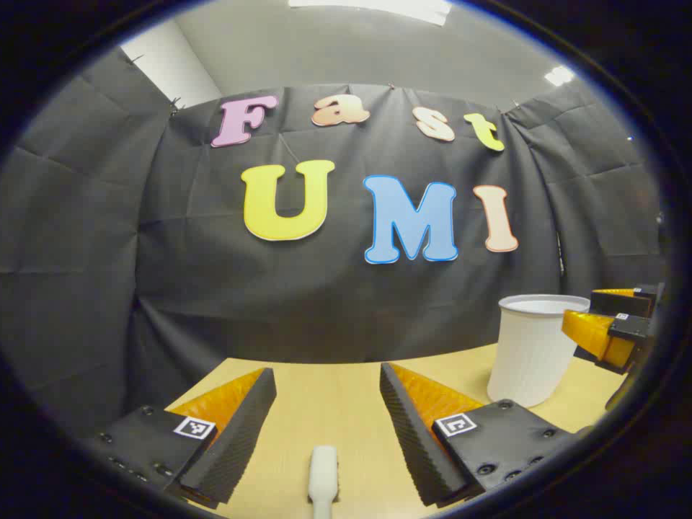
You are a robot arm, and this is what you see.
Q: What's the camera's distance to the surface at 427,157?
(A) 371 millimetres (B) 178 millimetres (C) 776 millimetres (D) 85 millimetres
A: C
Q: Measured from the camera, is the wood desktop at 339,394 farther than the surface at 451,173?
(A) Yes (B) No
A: B
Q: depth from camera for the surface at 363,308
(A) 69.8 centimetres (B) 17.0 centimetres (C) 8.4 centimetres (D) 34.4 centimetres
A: A
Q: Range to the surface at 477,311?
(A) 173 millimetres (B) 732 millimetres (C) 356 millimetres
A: B
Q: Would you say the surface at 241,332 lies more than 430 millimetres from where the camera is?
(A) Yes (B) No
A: A
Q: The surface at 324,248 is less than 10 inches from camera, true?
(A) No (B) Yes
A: A
